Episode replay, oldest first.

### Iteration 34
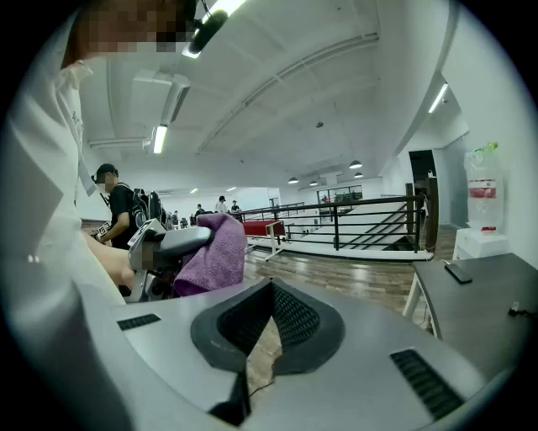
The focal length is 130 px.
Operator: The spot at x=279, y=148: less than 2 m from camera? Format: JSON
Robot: {"estimate": false}
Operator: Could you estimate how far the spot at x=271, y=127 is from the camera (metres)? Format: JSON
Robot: {"estimate_m": 3.30}
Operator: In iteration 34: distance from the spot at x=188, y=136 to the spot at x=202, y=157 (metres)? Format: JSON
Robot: {"estimate_m": 1.12}
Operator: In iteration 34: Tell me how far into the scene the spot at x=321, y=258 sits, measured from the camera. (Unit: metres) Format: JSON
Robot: {"estimate_m": 2.29}

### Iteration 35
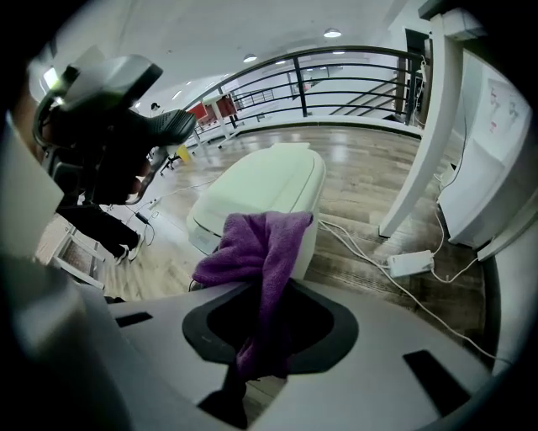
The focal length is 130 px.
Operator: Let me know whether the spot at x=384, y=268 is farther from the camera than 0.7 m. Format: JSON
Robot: {"estimate": false}
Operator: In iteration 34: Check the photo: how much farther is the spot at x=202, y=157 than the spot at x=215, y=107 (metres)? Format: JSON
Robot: {"estimate_m": 1.74}

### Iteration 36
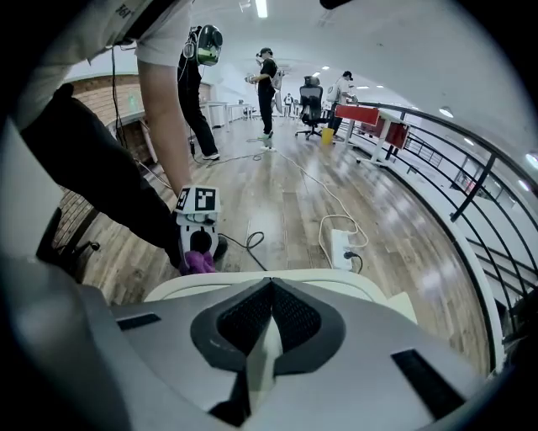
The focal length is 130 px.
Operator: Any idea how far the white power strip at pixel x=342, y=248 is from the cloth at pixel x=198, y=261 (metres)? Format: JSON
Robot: {"estimate_m": 0.60}
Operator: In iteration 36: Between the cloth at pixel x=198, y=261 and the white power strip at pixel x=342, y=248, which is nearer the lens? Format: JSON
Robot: {"estimate": "cloth"}
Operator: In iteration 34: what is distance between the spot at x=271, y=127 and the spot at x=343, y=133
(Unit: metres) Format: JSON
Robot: {"estimate_m": 2.45}
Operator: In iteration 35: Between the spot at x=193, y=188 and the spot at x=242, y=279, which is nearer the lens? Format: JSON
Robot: {"estimate": "spot at x=242, y=279"}
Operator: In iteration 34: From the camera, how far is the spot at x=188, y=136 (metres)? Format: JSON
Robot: {"estimate_m": 2.86}
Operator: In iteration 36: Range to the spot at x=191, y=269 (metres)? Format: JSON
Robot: {"estimate_m": 0.23}
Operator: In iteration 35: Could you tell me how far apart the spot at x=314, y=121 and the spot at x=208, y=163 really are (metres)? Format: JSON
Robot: {"estimate_m": 1.55}
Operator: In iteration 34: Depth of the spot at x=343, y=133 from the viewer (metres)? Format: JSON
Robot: {"estimate_m": 3.52}
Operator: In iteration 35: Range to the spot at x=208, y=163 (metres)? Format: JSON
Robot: {"estimate_m": 1.55}
